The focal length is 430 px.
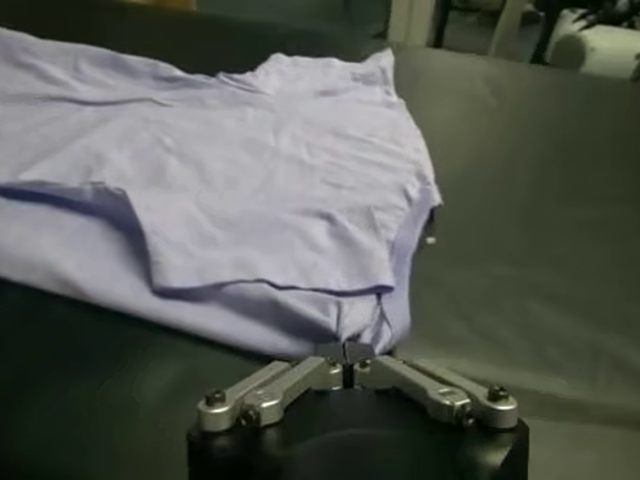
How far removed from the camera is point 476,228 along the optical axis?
1.110 feet

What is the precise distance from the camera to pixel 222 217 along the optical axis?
0.302m

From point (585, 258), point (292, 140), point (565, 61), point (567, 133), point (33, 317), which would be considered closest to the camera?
point (33, 317)

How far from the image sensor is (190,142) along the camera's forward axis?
0.376 m

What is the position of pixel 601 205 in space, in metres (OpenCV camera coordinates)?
(0.244, -0.030, 0.368)

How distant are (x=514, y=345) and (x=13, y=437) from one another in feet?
0.927

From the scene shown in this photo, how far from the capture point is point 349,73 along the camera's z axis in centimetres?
47.6

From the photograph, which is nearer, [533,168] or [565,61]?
[533,168]

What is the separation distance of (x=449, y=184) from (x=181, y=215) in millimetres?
225

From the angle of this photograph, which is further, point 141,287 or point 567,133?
point 567,133

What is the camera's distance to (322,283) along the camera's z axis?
266mm

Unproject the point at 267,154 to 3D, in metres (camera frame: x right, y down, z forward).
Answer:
(-0.044, -0.072, 0.367)

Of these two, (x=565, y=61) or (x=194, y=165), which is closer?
(x=194, y=165)

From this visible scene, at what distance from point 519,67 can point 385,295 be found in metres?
0.441

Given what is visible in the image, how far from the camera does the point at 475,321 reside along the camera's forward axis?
27.6 cm

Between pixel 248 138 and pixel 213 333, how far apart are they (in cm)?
19.5

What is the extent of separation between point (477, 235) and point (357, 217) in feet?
0.328

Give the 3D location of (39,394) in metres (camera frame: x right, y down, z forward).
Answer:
(-0.151, 0.083, 0.227)

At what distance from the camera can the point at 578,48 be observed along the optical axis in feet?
7.652

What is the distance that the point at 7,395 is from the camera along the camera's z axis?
8.90 inches

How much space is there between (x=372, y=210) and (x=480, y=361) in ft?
0.408

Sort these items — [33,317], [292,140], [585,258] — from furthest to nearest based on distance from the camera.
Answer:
[292,140] → [585,258] → [33,317]

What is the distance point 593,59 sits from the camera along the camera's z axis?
7.614 ft
